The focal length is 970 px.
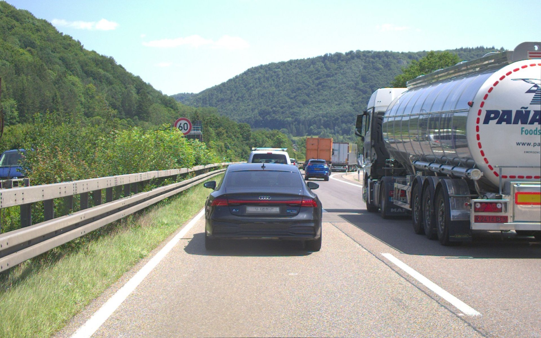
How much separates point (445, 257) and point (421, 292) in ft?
13.5

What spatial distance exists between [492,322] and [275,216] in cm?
590

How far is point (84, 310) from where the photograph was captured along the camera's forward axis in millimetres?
9300

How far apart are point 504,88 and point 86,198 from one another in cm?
669

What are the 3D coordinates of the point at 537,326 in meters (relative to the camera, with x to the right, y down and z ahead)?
(2.41, 1.43, 8.66)

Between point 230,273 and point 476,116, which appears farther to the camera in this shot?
point 476,116

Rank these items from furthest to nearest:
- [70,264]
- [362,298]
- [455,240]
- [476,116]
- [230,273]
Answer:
[455,240]
[476,116]
[230,273]
[70,264]
[362,298]

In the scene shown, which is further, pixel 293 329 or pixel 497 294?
pixel 497 294

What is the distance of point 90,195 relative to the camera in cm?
1544

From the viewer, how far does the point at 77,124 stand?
2221 cm

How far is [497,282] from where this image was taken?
12001 mm

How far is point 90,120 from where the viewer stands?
21857 millimetres

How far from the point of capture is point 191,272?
12533mm

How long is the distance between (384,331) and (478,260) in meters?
6.26

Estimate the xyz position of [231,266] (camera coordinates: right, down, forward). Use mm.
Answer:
(-517, 1377, 13330)

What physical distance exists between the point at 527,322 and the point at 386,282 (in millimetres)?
2949

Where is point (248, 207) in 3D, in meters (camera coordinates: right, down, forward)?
(-0.30, 0.62, 14.50)

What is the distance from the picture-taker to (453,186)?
55.7ft

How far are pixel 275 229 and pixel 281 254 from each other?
32.2 inches

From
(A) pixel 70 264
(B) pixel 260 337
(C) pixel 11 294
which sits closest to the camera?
(B) pixel 260 337

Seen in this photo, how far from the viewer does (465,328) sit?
8.67m

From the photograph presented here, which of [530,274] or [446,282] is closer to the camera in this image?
[446,282]

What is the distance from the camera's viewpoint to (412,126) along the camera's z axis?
72.8 ft
